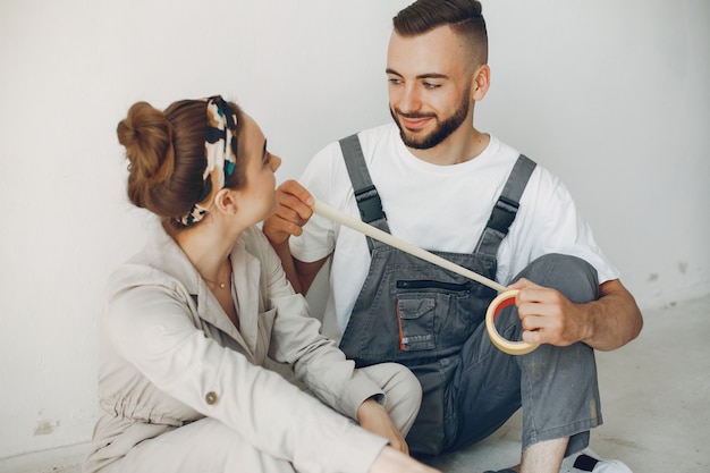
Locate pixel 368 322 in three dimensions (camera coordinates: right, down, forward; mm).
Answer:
(32, 210, 2000)

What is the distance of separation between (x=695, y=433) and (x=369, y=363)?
0.93 metres

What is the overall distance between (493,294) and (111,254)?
951 mm

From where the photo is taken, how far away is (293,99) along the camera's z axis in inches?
86.6

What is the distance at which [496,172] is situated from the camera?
2.04 meters

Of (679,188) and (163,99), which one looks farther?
(679,188)

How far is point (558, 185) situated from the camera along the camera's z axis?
201cm

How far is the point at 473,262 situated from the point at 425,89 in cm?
43

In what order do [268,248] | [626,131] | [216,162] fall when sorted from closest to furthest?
[216,162] < [268,248] < [626,131]

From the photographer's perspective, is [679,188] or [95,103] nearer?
[95,103]

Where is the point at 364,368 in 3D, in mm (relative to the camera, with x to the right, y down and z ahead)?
(22, 295, 1845)

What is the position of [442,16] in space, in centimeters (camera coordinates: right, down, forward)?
(21, -52, 196)

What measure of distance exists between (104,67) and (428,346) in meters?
1.01

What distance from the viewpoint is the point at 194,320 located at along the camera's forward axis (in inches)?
60.7

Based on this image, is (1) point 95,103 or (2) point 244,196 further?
(1) point 95,103

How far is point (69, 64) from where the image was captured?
1896mm

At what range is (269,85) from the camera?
2.15 metres

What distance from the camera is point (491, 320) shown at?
5.35ft

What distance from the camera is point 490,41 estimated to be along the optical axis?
2486mm

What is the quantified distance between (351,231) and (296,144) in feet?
1.16

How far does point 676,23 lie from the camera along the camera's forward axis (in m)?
2.90

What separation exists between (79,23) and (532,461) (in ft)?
4.57

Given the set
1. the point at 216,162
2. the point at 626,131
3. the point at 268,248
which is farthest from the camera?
the point at 626,131
